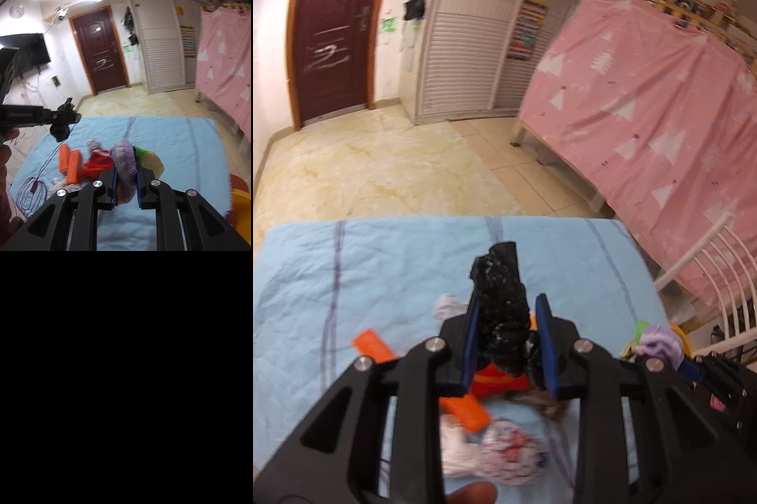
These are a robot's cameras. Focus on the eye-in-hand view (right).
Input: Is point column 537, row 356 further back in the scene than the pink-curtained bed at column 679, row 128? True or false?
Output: false
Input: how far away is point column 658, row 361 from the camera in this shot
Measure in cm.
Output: 6.3 centimeters
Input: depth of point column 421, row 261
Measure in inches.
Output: 10.2 inches
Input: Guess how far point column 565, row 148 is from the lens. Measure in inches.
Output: 58.3 inches
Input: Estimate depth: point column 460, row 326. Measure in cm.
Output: 8.9 centimeters
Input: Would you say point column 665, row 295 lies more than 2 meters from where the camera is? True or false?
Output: false
